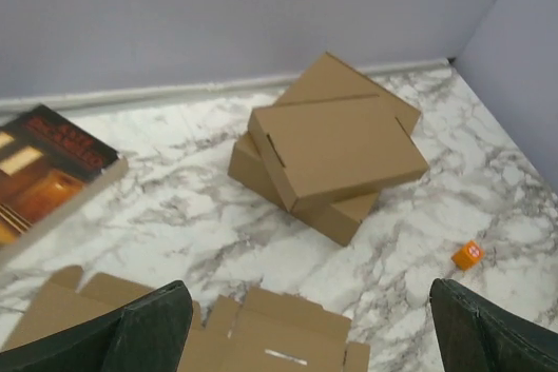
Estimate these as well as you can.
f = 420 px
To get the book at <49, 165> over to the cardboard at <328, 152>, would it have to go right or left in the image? right
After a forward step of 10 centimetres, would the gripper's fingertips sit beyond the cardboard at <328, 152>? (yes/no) No.
